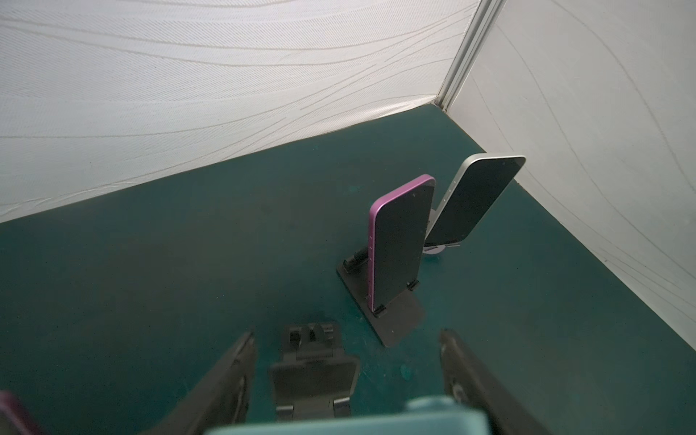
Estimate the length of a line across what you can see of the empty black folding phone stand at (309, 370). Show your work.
Real span: about 6.5 cm
Edge pixels: (270, 373), (360, 368)
Apparent span = sqrt((360 - 270)^2 + (373 - 368)^2) = 90 px
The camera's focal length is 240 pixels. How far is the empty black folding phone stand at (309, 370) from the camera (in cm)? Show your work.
Distance from the camera = focal length * real span / apparent span = 240 * 6.5 / 90 = 17.3 cm
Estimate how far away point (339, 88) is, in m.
0.45
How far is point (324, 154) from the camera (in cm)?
45.5
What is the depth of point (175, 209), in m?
0.36
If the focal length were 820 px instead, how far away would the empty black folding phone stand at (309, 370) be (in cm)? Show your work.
Distance from the camera = focal length * real span / apparent span = 820 * 6.5 / 90 = 59.2 cm
